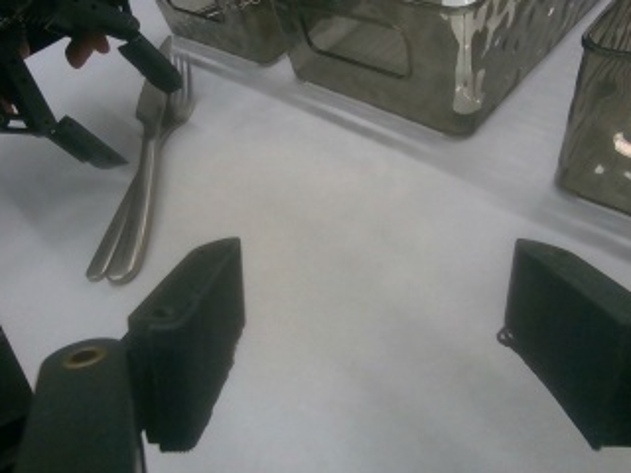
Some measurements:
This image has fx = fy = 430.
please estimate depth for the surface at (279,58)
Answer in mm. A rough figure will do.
350
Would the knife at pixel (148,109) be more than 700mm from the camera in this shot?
no
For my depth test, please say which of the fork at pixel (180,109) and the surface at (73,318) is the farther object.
fork at pixel (180,109)
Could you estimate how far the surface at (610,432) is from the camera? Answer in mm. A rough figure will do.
68
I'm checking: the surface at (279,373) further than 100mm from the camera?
yes
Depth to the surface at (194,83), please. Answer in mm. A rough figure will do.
357
